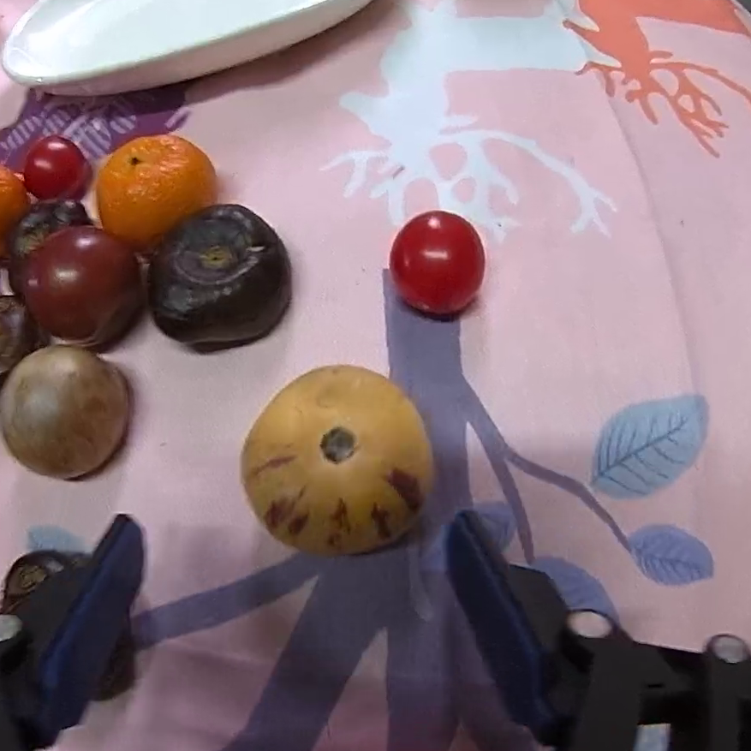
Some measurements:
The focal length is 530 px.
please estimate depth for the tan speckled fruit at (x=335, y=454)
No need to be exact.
11 centimetres

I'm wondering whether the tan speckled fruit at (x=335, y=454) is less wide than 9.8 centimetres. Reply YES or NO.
YES

